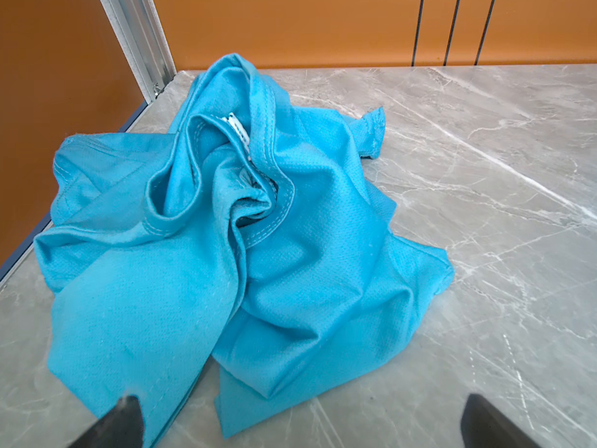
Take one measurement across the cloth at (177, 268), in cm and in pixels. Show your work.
Real size: about 18.5 cm
Edges: (52, 327), (368, 181)
Size in pixels = sqrt((368 - 52)^2 + (327 - 181)^2) = 348 px
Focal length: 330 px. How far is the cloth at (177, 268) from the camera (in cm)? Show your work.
Distance from the camera = focal length * real size / size in pixels = 330 * 18.5 / 348 = 17.5 cm
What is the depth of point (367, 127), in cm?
24.8
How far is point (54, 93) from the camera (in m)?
0.325
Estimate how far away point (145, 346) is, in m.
0.160
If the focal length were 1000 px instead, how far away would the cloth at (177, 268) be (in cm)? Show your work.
Distance from the camera = focal length * real size / size in pixels = 1000 * 18.5 / 348 = 53.2 cm
